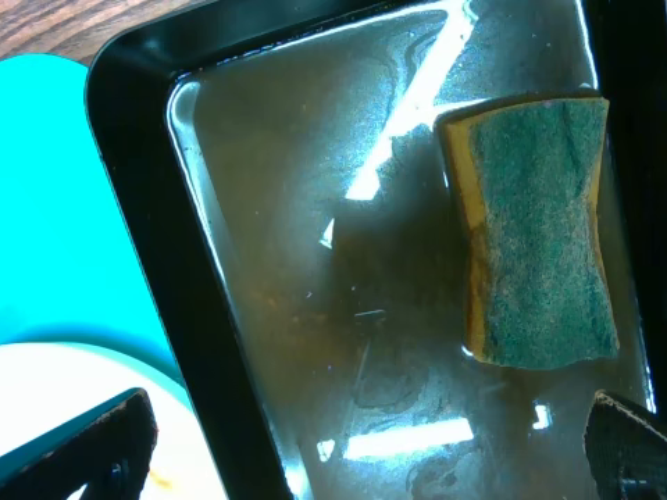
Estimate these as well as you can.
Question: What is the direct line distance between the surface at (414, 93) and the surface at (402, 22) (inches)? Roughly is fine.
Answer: 1

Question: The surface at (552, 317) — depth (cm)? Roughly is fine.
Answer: 16

